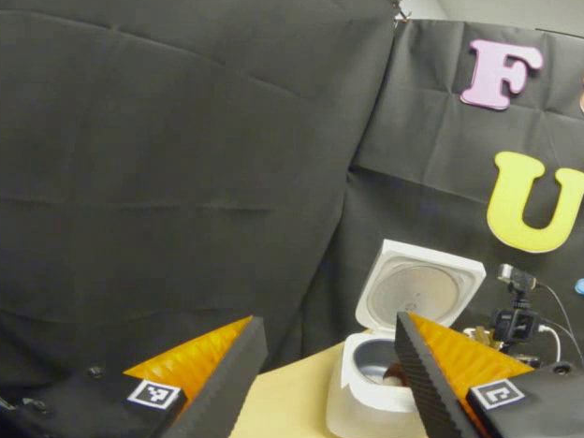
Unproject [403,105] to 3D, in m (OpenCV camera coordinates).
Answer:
(0.461, -0.537, 1.101)

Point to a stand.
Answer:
(516, 312)

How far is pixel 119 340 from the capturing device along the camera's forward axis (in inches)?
28.48

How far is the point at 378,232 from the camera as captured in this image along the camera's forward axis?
1142 mm

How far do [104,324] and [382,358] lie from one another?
75.2cm

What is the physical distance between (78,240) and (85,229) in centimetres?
3.5

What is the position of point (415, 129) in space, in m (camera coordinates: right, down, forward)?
(0.486, -0.400, 1.066)

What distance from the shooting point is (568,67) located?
613 millimetres

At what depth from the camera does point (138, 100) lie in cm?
56.8

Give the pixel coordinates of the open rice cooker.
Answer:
[386,368]

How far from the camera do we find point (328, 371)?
718mm

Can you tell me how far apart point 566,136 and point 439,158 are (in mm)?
512

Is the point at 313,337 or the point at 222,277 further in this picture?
the point at 313,337

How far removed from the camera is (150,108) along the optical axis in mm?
598

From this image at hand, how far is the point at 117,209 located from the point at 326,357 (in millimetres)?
704

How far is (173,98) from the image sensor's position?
0.630 meters

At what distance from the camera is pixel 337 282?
1.248m

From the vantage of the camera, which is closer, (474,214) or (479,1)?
(474,214)

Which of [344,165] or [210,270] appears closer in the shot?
[210,270]
